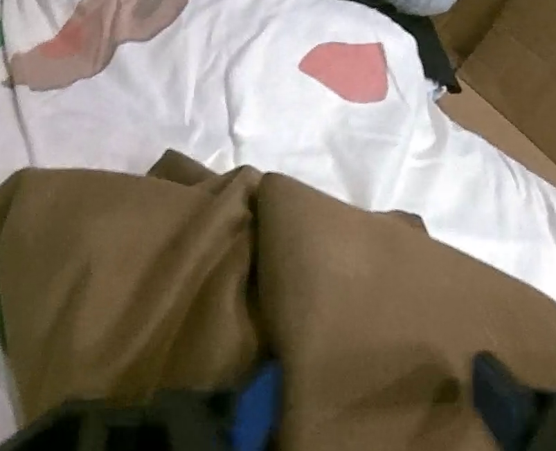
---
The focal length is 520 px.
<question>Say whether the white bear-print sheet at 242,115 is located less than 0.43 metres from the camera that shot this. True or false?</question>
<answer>true</answer>
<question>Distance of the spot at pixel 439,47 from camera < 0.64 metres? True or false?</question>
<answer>true</answer>
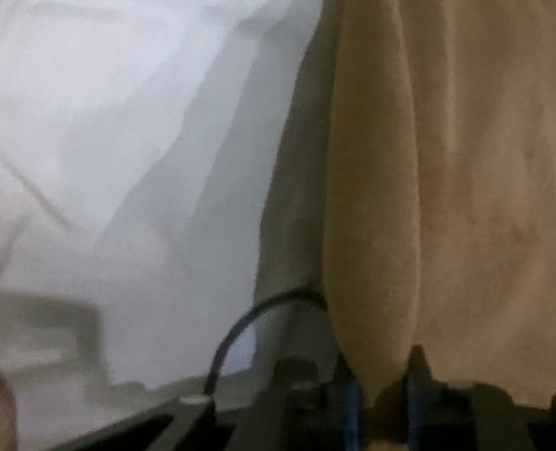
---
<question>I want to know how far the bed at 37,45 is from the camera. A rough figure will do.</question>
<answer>0.13 metres</answer>
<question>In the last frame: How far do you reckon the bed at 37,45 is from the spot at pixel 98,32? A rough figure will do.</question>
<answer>0.02 metres</answer>
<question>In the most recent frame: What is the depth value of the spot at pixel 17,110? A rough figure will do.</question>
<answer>0.13 metres</answer>
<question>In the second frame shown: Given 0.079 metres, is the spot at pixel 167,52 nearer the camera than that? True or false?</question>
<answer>false</answer>
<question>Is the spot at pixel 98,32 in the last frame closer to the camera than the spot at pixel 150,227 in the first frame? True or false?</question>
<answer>true</answer>
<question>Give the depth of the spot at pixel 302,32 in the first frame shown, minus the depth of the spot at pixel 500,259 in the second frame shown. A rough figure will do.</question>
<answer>0.16 metres</answer>
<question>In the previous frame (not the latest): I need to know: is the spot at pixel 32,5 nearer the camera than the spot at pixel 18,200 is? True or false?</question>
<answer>false</answer>
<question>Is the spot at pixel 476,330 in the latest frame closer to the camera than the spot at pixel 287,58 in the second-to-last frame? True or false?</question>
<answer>true</answer>
